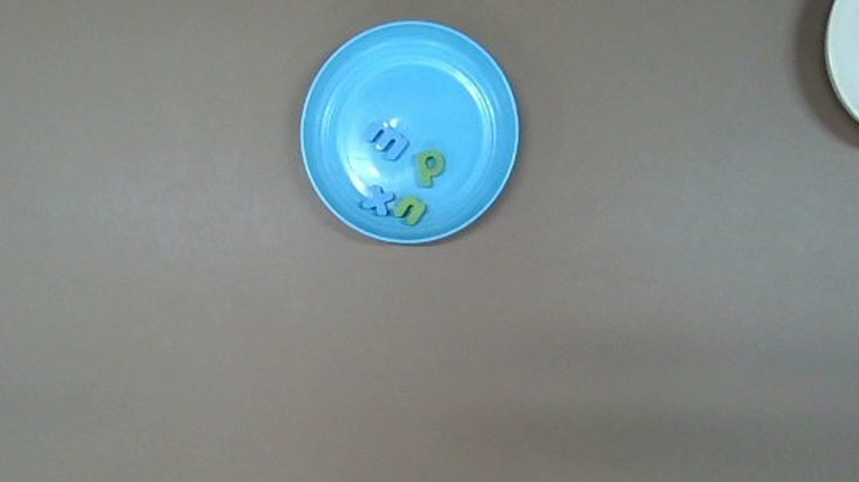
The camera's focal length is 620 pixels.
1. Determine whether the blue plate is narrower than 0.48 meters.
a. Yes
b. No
a
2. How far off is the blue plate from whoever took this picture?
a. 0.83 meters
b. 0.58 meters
b
